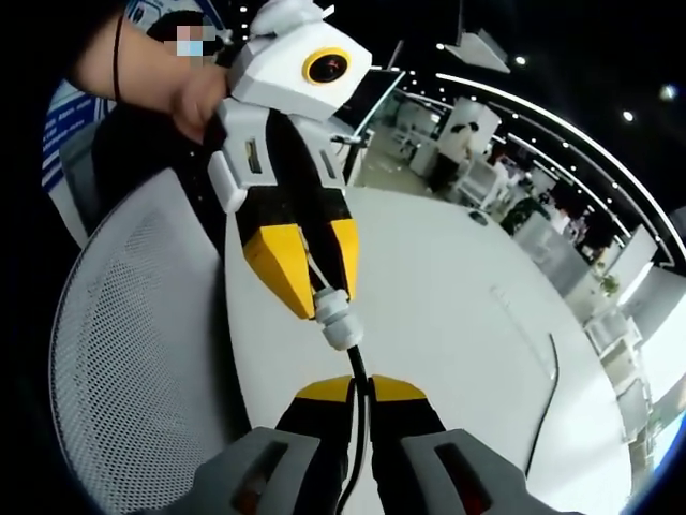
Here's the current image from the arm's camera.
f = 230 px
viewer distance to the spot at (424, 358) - 31 cm.
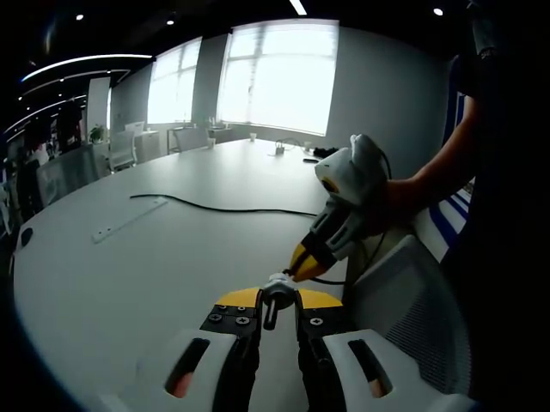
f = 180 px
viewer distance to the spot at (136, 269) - 28 cm.
